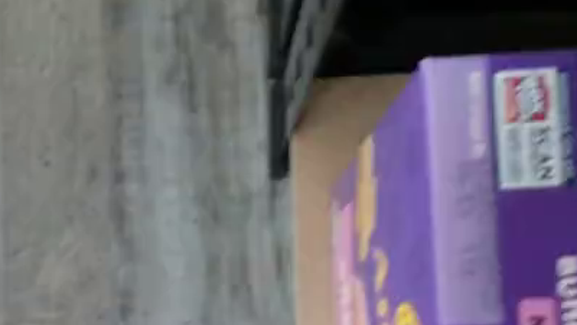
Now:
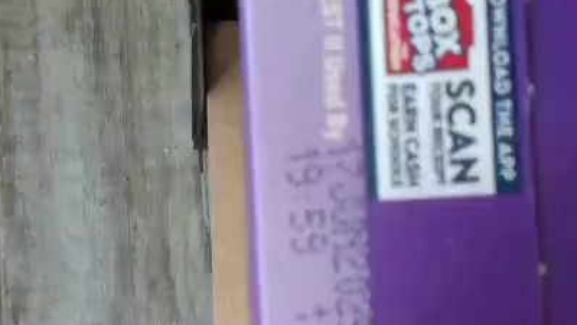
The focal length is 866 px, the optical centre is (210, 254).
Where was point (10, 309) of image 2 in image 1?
[120, 309]
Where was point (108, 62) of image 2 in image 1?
[200, 109]
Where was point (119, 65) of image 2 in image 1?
[208, 112]
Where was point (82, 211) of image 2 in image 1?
[178, 229]
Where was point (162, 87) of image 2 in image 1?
[243, 130]
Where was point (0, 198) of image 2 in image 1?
[113, 219]
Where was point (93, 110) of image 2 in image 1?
[187, 148]
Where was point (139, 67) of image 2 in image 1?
[224, 114]
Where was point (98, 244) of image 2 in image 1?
[191, 256]
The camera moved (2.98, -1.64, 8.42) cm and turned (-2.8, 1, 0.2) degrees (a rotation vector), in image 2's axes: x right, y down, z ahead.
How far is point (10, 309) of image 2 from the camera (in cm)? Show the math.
Same point in image 1: (120, 309)
Lens distortion: small
Corrected for the turn = (120, 309) rotated by (2.8, -1, -0.2) degrees = (105, 267)
Parallax in x = 105 - 10 = 95 px
Pixels from centre = 105 - 210 = -105 px
Depth = (focal length × move right - pixels from centre × move ahead) / parallax = (866 × 2.98 - (-105) × 8.42) / 95 = (2580.68 - (-884.1)) / 95 = 3464.78 / 95 = 36.5 cm
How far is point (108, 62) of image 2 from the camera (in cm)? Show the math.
Same point in image 1: (200, 109)
Lens distortion: small
Corrected for the turn = (200, 109) rotated by (2.8, -1, -0.2) degrees = (184, 65)
Parallax in x = 184 - 108 = 76 px
Pixels from centre = 184 - 210 = -26 px
Depth = (focal length × move right - pixels from centre × move ahead) / parallax = (866 × 2.98 - (-26) × 8.42) / 76 = (2580.68 - (-218.92)) / 76 = 2799.6 / 76 = 36.8 cm
